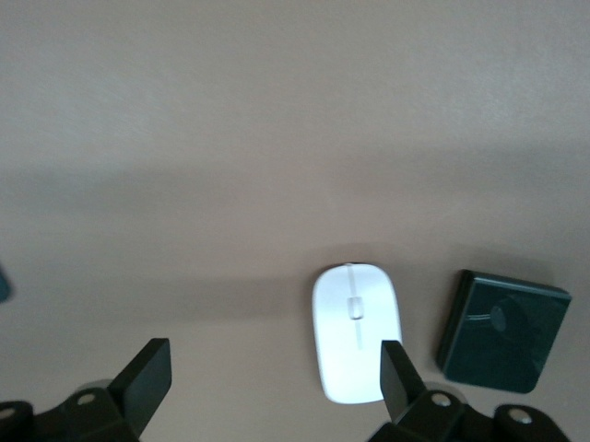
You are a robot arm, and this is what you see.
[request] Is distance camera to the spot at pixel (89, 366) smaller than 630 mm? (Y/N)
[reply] Y
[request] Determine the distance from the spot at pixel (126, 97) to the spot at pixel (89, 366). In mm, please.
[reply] 208 mm
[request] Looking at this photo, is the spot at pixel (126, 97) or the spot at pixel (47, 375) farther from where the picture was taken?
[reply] the spot at pixel (47, 375)
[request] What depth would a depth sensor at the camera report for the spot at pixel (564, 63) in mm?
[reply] 223 mm
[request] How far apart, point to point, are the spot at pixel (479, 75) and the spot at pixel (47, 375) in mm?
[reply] 384 mm
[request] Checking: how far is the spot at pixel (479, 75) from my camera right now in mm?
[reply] 226 mm
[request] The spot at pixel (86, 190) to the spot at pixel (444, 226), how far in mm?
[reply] 251 mm
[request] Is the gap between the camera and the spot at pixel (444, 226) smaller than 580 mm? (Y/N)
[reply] Y
